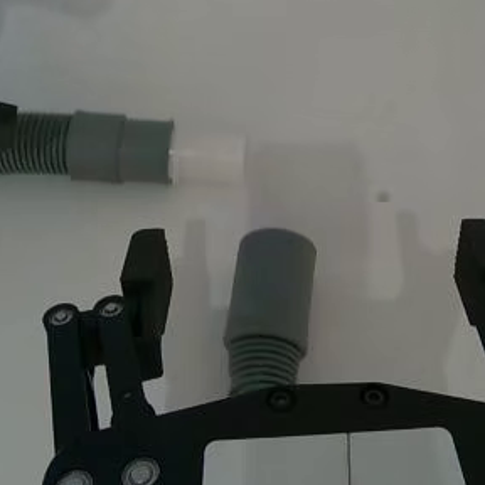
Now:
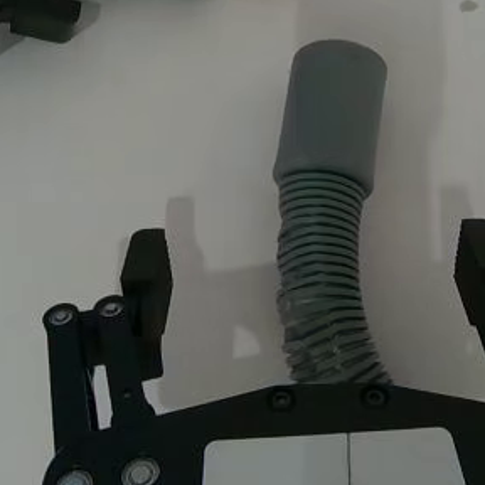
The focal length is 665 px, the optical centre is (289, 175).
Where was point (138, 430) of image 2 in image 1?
on the gripper
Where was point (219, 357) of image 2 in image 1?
out of view
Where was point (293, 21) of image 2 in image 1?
[242, 209]
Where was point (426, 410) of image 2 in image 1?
on the gripper
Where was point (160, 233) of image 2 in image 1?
on the gripper
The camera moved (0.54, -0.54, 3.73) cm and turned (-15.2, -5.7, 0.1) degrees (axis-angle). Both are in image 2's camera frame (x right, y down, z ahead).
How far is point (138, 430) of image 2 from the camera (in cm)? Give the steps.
In image 1: it moves with the camera, so can't triangulate
Estimated depth ≈ 11.0 cm
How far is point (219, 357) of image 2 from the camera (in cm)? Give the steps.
In image 1: out of view, so can't triangulate
Estimated depth ≈ 16.3 cm
